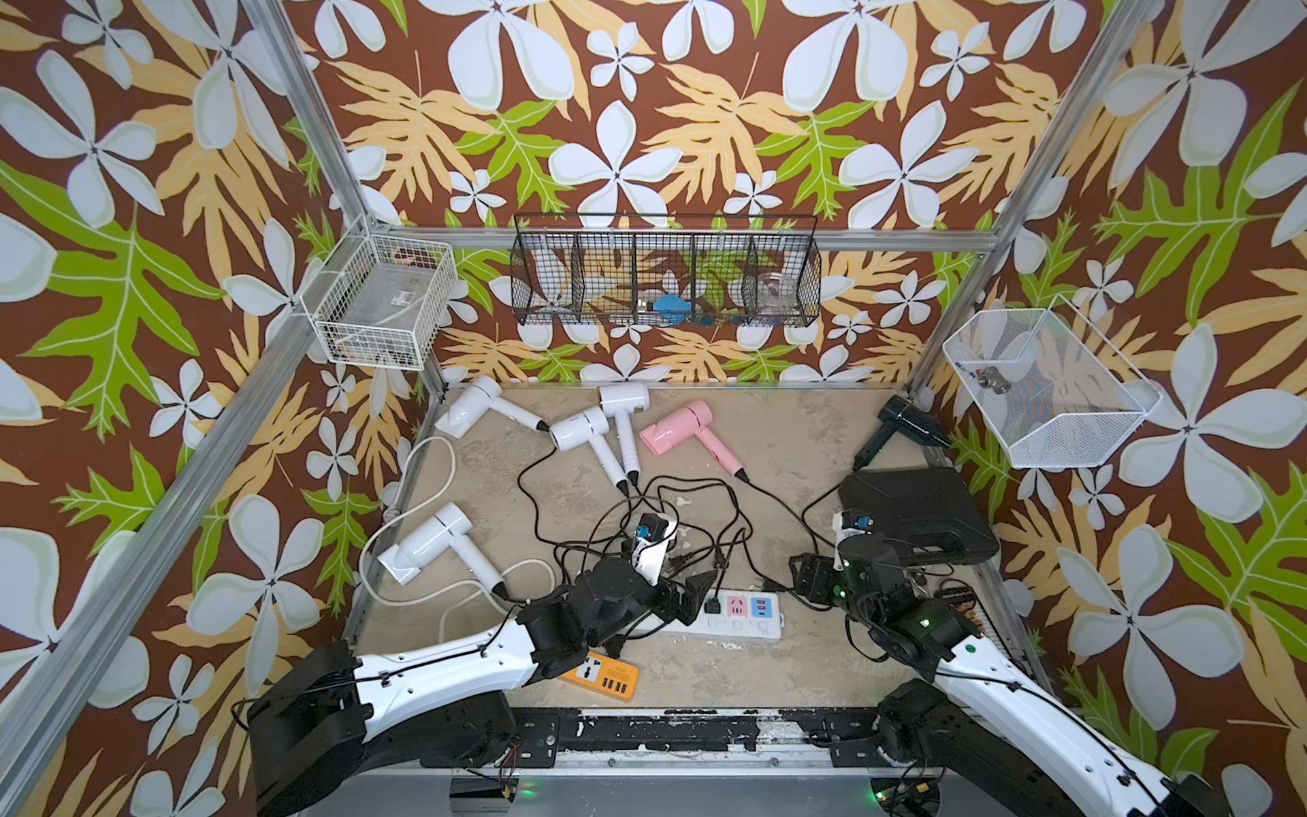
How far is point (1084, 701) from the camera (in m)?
0.782
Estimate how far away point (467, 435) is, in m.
1.115
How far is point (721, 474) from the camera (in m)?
1.068
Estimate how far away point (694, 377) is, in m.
1.266
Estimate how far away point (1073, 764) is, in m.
0.449
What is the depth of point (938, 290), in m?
1.063
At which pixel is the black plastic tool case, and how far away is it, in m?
(921, 516), 0.942 m
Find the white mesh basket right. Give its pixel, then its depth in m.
(1052, 390), 0.832 m
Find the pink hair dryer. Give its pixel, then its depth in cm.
(690, 421), 109.4 cm
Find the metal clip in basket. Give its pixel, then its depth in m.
(990, 376), 0.874 m
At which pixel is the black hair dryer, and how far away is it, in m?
(899, 412), 1.110 m
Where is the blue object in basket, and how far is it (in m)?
(675, 309), 0.957 m
